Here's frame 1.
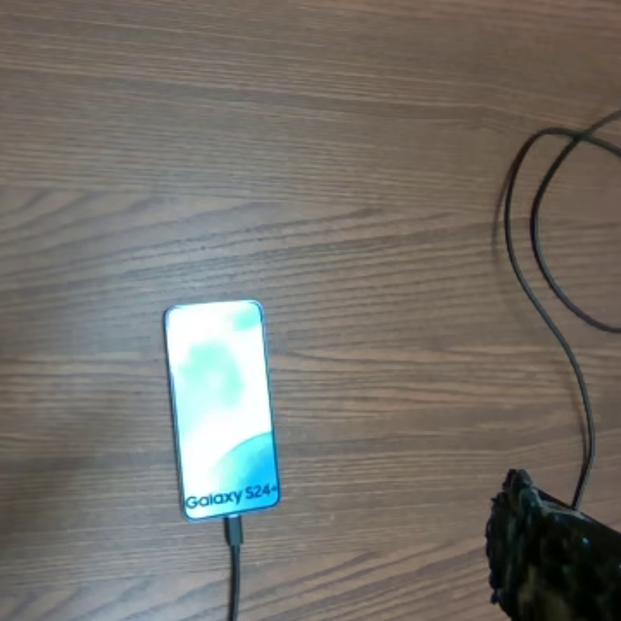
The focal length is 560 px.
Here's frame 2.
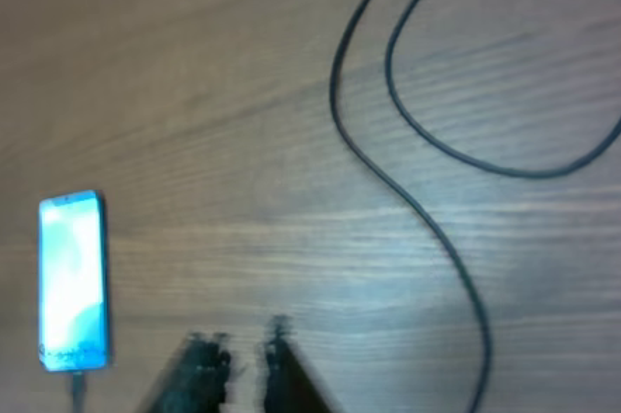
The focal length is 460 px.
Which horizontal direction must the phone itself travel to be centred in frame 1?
right
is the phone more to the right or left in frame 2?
left
